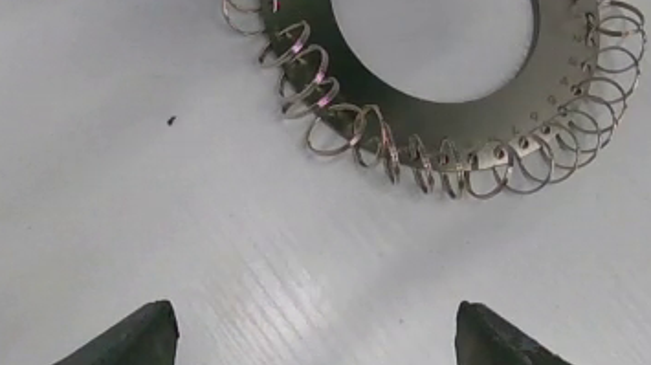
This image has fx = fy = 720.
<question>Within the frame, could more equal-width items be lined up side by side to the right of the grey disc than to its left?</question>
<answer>No.</answer>
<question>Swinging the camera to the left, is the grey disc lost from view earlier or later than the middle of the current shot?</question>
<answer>Earlier.</answer>
